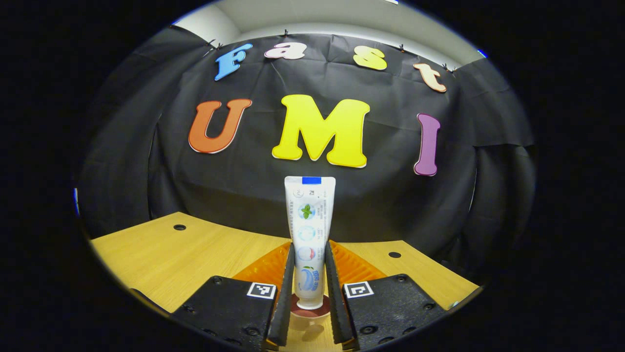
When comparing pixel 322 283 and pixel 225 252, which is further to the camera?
pixel 225 252

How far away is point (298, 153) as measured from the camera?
547 mm

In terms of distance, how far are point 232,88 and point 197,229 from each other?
0.711 m

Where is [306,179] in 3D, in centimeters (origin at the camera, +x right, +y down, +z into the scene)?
(-0.3, -0.1, 12.9)

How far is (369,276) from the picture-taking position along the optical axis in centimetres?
8.0

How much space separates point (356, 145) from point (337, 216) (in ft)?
0.996

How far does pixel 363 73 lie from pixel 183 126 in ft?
2.894

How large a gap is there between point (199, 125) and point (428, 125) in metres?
1.035

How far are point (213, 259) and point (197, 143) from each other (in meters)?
0.533

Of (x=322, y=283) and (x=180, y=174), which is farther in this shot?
(x=180, y=174)

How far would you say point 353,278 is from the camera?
0.081 meters

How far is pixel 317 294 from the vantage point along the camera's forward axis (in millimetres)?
122

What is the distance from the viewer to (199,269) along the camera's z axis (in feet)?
0.781

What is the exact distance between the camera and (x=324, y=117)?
21.46 inches

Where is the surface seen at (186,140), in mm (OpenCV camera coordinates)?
(-569, -208, 522)

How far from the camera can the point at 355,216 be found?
565 mm

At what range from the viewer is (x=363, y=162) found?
21.23 inches

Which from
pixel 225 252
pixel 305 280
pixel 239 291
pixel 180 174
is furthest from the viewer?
pixel 180 174

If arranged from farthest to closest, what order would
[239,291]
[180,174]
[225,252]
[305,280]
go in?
[180,174] → [225,252] → [305,280] → [239,291]

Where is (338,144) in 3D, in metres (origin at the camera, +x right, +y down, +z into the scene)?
(0.099, -0.144, 0.542)

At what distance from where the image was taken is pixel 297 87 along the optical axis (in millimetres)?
555

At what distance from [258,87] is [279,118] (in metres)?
0.232

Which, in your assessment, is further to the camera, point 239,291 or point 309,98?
point 309,98
